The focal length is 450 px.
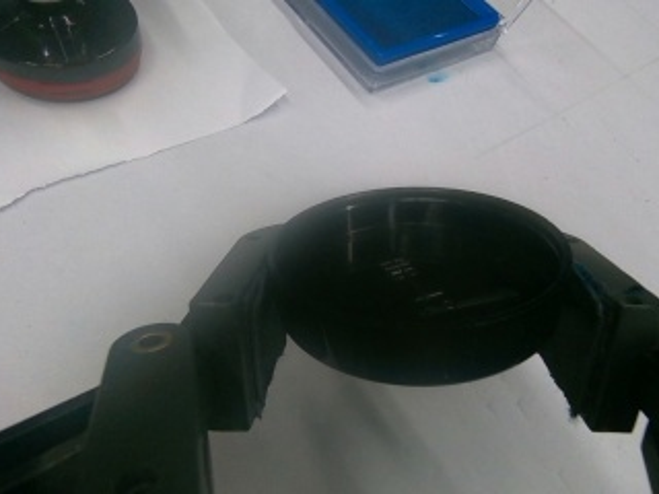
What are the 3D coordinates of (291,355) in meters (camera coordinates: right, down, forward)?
(-0.011, 0.032, 0.134)

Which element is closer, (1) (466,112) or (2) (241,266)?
(2) (241,266)

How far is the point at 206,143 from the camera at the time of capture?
16.8 centimetres

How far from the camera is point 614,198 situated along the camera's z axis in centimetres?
19.2

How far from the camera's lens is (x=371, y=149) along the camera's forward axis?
181mm

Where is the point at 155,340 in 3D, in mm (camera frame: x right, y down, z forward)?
(-26, 14, 70)

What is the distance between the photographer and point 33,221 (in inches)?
5.60

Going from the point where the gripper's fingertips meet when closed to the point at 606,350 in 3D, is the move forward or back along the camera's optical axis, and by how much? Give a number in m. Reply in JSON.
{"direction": "back", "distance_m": 0.043}

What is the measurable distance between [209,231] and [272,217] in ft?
0.071

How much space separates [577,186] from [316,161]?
11.8 centimetres

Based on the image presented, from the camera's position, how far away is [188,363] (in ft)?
0.212

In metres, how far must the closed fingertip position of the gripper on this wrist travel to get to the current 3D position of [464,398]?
0.053

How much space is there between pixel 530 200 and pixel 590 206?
0.030 meters

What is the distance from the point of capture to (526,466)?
5.07 inches

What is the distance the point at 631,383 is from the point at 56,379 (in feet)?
0.430

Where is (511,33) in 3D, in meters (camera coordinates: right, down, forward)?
(0.102, -0.120, 0.242)

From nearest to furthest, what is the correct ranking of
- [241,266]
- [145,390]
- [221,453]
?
[145,390] → [241,266] → [221,453]

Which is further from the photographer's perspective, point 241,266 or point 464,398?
point 464,398

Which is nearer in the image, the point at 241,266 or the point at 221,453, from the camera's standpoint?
the point at 241,266

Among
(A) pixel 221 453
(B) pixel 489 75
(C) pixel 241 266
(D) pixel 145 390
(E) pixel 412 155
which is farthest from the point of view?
(B) pixel 489 75

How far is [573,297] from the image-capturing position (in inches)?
3.03

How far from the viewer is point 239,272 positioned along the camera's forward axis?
8.1 centimetres

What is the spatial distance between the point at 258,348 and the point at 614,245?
0.167 m

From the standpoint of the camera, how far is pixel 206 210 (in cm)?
15.4

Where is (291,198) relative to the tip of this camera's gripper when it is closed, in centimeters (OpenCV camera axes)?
(-3.2, -2.4, 5.1)

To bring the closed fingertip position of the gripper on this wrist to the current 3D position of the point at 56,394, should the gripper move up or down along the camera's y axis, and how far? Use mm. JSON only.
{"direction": "down", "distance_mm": 31}

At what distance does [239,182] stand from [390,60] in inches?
3.31
